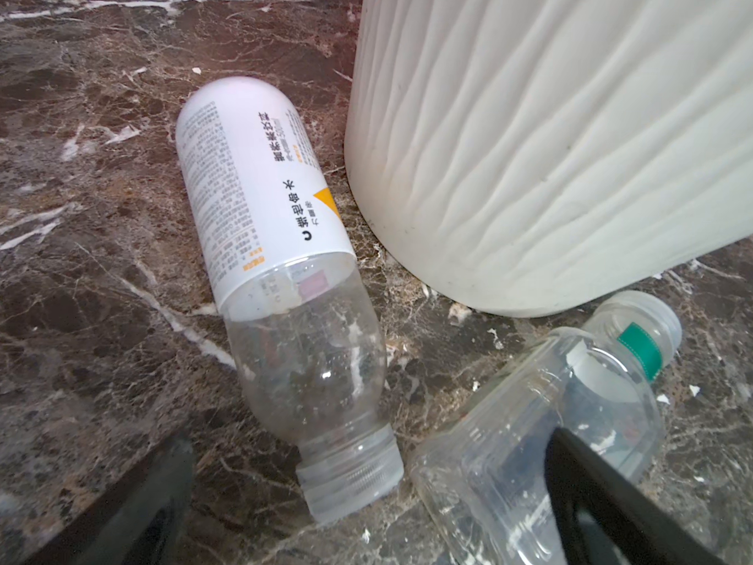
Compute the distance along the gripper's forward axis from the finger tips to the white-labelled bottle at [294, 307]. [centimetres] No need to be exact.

6 cm.

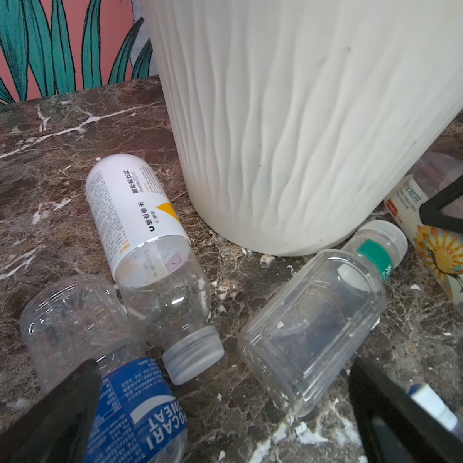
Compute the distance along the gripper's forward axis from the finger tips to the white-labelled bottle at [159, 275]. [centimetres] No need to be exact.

9 cm.

